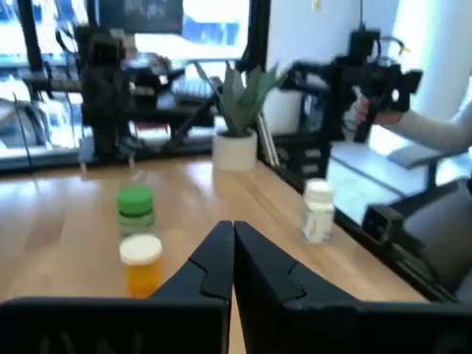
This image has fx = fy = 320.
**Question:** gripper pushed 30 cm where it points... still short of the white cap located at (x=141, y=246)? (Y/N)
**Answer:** N

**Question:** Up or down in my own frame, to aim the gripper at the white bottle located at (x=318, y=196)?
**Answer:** down

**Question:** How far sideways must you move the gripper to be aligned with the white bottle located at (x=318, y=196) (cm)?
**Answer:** right by 15 cm

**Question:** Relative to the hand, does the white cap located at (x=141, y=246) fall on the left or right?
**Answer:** left

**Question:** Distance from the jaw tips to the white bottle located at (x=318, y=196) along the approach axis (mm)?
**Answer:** 312 mm

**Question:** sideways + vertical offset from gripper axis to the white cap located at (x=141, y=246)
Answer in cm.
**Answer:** left by 8 cm; down by 13 cm

